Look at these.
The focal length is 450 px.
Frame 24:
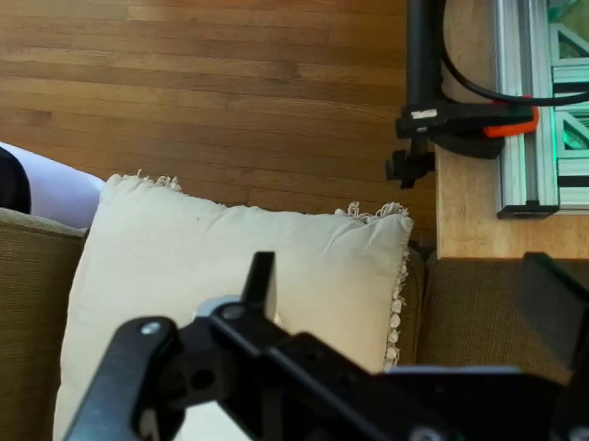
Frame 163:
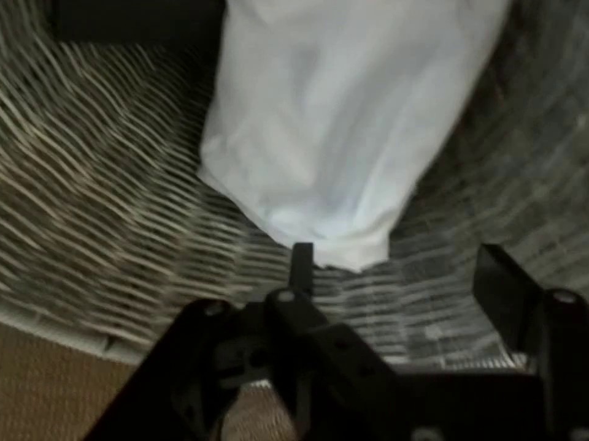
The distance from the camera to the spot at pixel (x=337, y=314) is 0.23 m.
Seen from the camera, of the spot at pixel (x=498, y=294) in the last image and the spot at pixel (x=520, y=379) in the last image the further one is the spot at pixel (x=498, y=294) in the last image.
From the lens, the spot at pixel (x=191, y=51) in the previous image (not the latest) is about 1.58 m away.
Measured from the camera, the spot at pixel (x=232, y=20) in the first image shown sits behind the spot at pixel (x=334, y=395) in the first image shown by 1.49 m.
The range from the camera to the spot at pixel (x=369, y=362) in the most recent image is 0.09 m.
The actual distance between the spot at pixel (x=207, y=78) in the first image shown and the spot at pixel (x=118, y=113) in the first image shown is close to 0.34 m.
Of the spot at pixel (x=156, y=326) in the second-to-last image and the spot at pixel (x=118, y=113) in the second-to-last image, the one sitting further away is the spot at pixel (x=118, y=113) in the second-to-last image.
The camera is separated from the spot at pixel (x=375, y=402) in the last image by 0.08 m.
